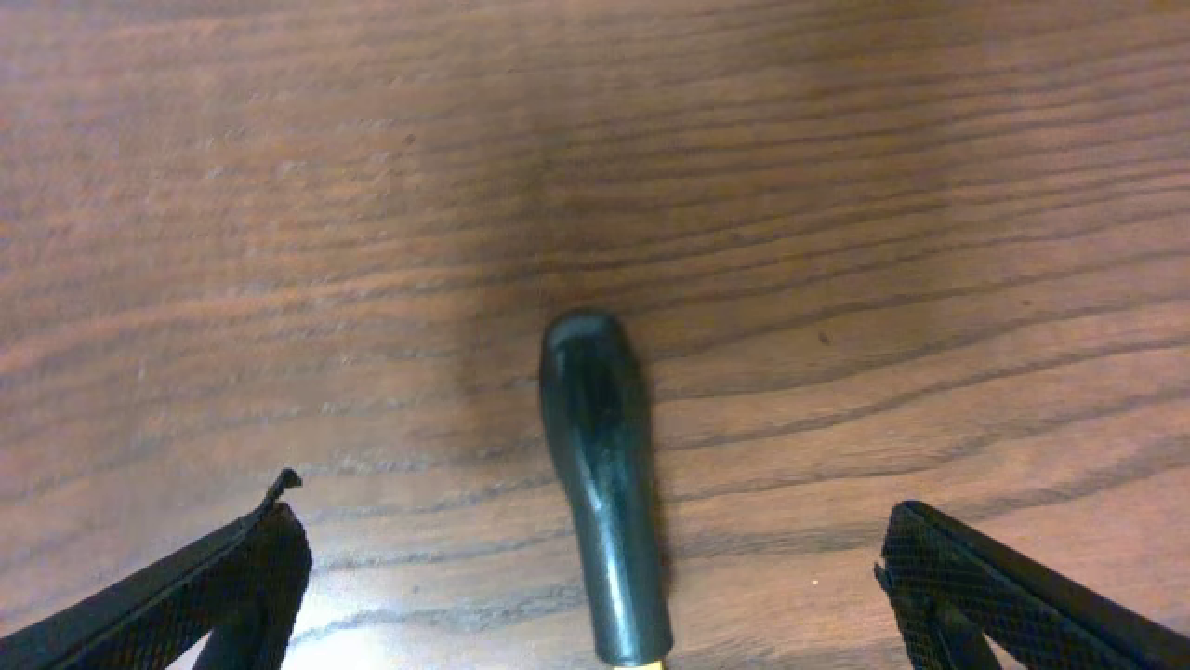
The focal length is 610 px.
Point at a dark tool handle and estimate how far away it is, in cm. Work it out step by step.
Pixel: (592, 384)
Opposite edges: (565, 493), (652, 484)
Span in pixels = √((652 - 565)² + (493 - 484)²) = 87 px
Physical span ≈ 1.9 cm
Distance = focal length · physical span / span in pixels = 610 · 1.9 / 87 = 13.3 cm
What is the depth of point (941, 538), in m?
0.081
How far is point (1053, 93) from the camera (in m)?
0.151
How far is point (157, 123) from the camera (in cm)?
14.3
